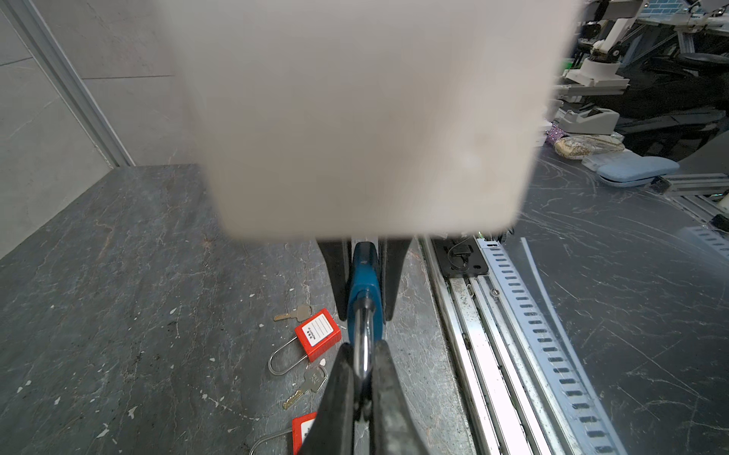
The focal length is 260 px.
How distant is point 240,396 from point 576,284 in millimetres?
463

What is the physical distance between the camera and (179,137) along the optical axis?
0.668 meters

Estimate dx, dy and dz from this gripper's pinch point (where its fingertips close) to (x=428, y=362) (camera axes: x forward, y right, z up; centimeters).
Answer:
(20.8, 7.8, -11.1)

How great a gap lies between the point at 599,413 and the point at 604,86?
1.103m

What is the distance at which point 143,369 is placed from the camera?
0.989ft

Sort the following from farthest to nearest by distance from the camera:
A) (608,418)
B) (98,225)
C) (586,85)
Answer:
(586,85)
(98,225)
(608,418)

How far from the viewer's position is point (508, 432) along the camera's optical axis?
0.837ft

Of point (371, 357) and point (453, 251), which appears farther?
point (453, 251)

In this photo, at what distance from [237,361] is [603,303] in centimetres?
48.5

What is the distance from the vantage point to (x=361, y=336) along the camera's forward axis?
85mm

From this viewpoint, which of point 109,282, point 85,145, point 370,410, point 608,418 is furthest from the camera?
point 85,145

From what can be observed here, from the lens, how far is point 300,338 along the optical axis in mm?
306

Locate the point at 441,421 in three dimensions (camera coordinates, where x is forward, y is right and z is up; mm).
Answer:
(262, 80, -198)

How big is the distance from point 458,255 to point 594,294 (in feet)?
0.612

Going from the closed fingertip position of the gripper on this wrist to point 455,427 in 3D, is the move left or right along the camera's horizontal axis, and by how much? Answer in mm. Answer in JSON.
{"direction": "right", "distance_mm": 94}

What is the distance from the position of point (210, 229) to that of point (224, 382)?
0.888 feet

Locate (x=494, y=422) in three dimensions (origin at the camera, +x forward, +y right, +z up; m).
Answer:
(0.264, 0.135, -0.200)

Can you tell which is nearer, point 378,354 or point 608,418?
point 378,354

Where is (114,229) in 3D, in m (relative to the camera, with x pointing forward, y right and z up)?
(0.476, -0.464, -0.025)

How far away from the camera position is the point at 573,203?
1.645 ft

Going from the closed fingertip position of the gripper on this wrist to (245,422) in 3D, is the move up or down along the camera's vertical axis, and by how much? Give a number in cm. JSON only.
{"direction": "down", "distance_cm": 14.9}

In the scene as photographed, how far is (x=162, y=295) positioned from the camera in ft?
1.221

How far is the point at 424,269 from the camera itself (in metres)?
0.400

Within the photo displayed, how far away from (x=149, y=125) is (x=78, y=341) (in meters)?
0.516

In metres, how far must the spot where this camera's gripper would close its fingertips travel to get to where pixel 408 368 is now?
0.241

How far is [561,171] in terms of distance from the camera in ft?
1.903

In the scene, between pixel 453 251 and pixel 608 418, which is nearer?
pixel 608 418
